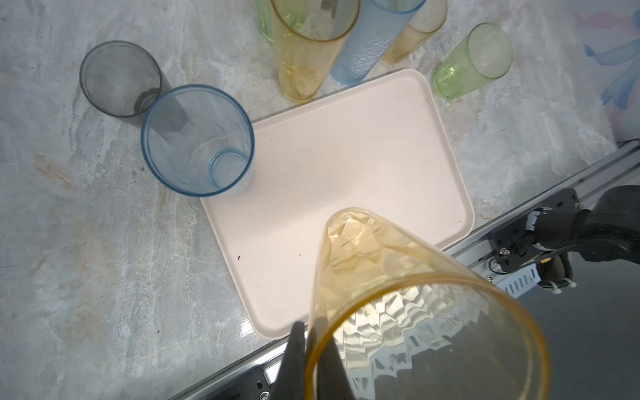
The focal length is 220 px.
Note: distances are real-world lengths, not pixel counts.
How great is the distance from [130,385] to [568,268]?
0.698 metres

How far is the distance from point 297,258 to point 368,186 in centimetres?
14.9

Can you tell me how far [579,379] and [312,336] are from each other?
0.632 m

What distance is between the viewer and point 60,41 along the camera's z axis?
284mm

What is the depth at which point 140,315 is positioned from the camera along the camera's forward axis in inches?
11.36

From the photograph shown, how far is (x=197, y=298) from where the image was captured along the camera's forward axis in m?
0.301

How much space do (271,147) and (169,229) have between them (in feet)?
0.562

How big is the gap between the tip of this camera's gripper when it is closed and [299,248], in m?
0.231

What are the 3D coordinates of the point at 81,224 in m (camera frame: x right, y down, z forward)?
(-0.293, 0.024, 0.280)

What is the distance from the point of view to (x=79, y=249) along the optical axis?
0.279 metres

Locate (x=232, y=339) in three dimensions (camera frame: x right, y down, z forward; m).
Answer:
(-0.113, 0.174, 0.307)

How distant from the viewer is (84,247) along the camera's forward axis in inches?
11.02

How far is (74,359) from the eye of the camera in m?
0.275

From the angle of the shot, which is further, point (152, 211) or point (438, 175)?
point (438, 175)

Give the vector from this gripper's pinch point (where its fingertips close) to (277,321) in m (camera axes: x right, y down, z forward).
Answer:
(-0.054, 0.105, 0.221)

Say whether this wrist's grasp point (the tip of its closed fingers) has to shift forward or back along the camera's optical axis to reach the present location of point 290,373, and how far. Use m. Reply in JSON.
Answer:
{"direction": "back", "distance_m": 0.029}

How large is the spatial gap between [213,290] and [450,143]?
42.8cm

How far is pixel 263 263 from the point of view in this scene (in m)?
0.315

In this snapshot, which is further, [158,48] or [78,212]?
[158,48]

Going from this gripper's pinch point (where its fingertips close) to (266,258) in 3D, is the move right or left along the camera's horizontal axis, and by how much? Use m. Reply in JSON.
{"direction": "left", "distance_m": 0.070}

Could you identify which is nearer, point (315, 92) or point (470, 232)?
point (315, 92)

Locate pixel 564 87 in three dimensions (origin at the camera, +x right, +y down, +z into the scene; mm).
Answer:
(473, -206, 426)

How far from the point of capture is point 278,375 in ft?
0.218

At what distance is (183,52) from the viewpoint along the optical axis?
1.015ft

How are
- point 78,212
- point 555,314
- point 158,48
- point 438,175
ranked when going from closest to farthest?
1. point 78,212
2. point 158,48
3. point 438,175
4. point 555,314

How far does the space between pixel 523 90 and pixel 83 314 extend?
755 millimetres

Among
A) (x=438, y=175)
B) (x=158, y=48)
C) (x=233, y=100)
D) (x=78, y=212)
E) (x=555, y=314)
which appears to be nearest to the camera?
(x=233, y=100)
